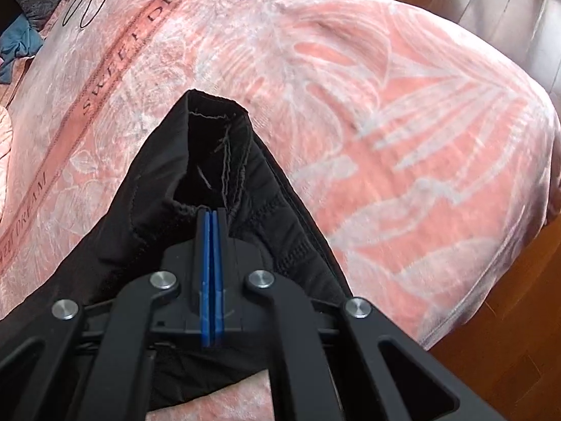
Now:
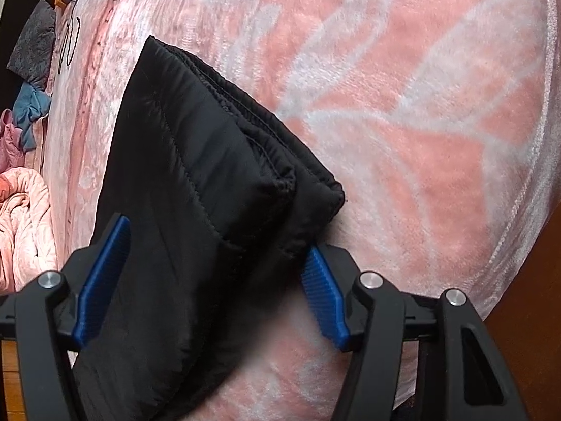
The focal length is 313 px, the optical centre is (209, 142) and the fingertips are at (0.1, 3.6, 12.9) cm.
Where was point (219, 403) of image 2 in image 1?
[206, 402]
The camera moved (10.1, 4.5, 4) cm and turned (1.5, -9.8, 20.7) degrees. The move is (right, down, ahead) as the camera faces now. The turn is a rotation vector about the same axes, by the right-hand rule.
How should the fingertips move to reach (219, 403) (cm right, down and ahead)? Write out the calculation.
Same point in image 1: (206, 402)
Lens distortion: too large to triangulate
Depth by eye ≈ 13.9 cm
Right of the camera ≈ 0.6 cm
Down from the camera ≈ 15.7 cm
From the fingertips = (right, down, depth) - fingertips = (0.6, 15.7, 13.9) - (0.1, 3.6, 12.9) = (0.5, 12.1, 1.0) cm
Between the fingers? no
